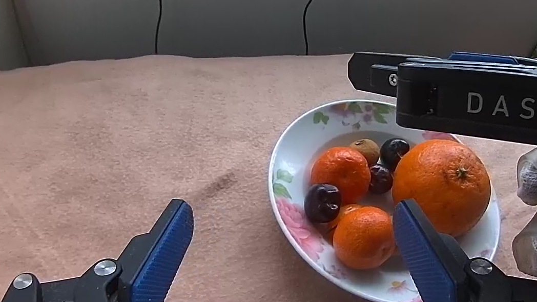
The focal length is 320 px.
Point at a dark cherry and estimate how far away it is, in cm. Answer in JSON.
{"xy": [323, 200], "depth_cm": 18.5}
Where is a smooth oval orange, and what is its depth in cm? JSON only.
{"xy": [442, 175], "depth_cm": 18.3}
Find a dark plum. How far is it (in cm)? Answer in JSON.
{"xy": [380, 175], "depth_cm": 22.3}
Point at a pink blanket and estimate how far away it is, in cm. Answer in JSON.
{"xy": [41, 170], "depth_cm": 19.8}
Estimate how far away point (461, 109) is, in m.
0.081
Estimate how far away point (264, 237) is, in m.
0.200
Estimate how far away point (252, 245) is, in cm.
19.5
